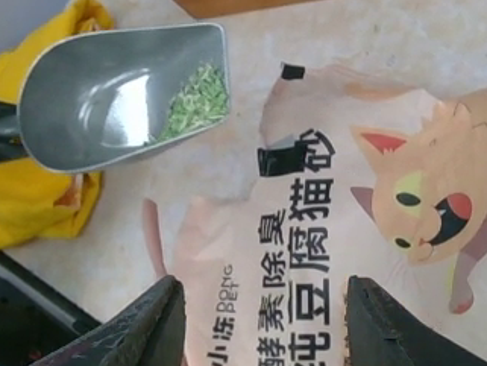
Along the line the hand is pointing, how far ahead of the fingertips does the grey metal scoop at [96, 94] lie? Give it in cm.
21.1cm
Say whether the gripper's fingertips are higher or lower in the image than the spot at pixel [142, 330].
higher
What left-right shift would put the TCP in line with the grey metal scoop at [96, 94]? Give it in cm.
left: 11.3cm
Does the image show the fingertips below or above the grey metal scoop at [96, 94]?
below
